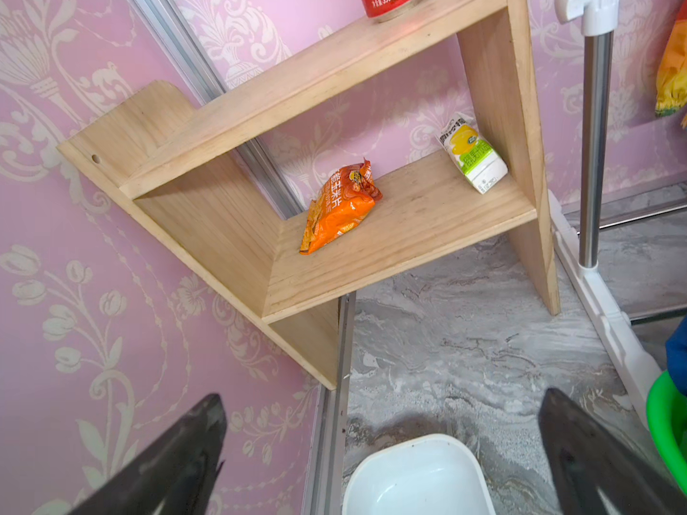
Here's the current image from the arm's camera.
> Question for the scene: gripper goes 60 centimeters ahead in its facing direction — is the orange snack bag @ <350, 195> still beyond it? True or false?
false
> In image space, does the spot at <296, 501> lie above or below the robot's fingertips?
below
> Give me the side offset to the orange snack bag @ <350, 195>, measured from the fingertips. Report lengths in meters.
left: 0.046 meters
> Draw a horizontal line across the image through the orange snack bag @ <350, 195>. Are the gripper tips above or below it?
below
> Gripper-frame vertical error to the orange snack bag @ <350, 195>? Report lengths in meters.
down: 0.081 meters
